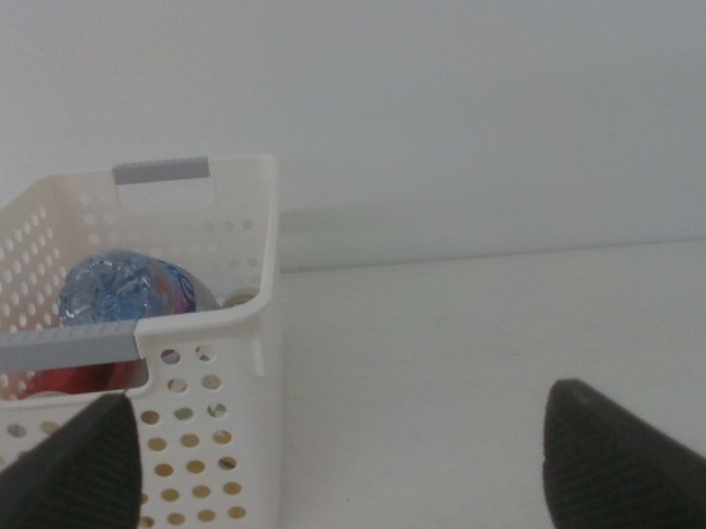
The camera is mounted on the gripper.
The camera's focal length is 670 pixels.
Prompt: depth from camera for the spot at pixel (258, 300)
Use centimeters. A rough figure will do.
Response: 27 centimeters

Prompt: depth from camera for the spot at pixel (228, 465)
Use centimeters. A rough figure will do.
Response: 32 centimeters

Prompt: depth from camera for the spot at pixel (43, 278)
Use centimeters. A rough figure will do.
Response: 46 centimeters

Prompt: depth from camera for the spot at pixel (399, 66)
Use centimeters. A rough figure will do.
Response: 59 centimeters

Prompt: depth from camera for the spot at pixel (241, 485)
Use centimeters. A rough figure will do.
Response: 32 centimeters

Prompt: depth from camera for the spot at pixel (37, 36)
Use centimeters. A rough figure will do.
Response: 54 centimeters

